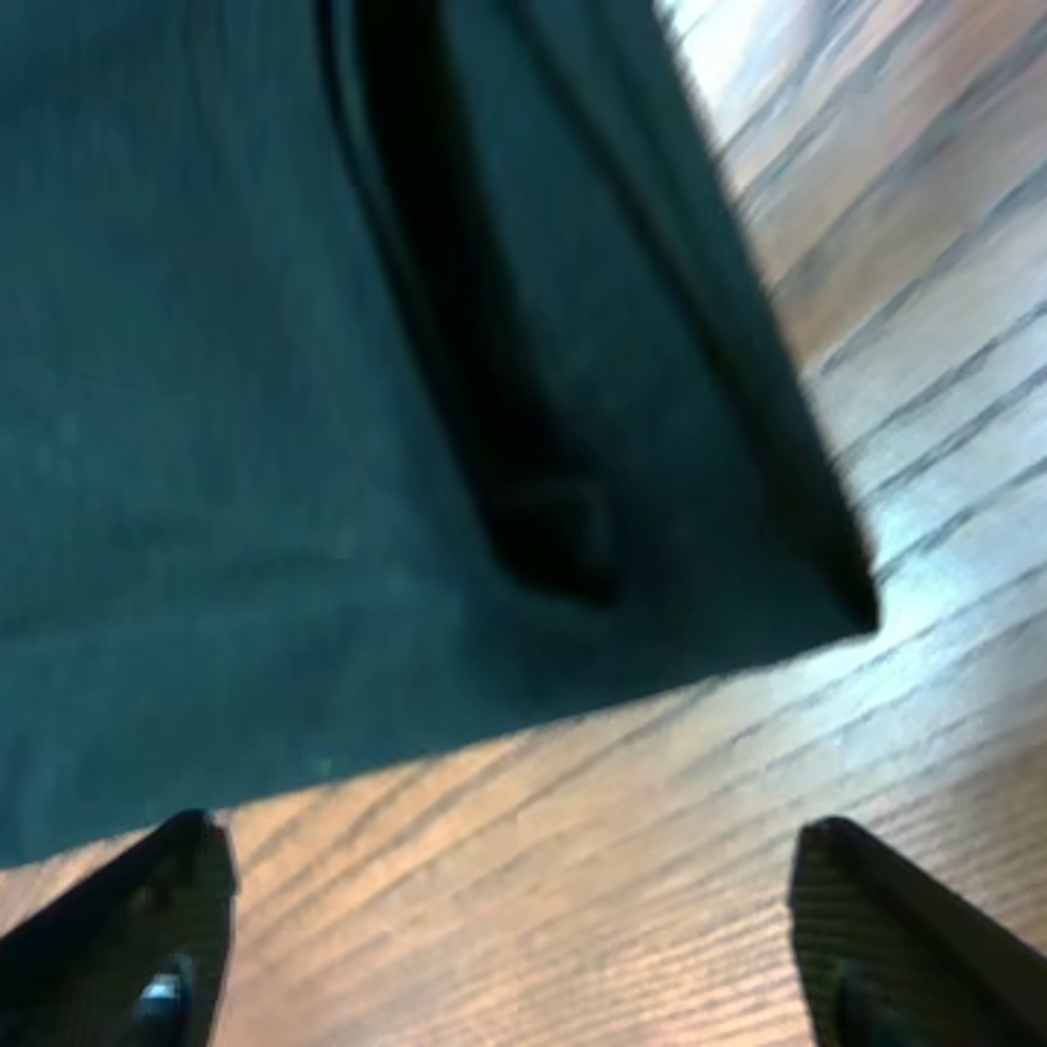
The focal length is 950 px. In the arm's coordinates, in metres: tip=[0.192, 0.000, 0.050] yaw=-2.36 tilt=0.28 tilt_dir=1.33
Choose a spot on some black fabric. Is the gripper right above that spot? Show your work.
Black fabric: at (190, 463)
Going straight down, the gripper lands at: (604, 543)
Gap right in the image ~ -0.069 m
Gap up in the image ~ 0.005 m
Image right, in the arm's axes = (cos(yaw), sin(yaw)) = (cos(-2.36), sin(-2.36)) = (-0.710, -0.704)
Image up, in the arm's axes = (-sin(yaw), cos(yaw)) = (0.704, -0.710)
Move = gap right * image right + gap up * image up = -0.069 * (-0.710, -0.704) + 0.005 * (0.704, -0.710) = (0.053, 0.045) m
New position = tip + move = (0.192, 0.000) + (0.053, 0.045) = (0.245, 0.045) m
Length of the move = sqrt(0.053**2 + 0.045**2) = 0.070 m
Lined up (within 0.02 m)? 0.070 >= 0.02, so no
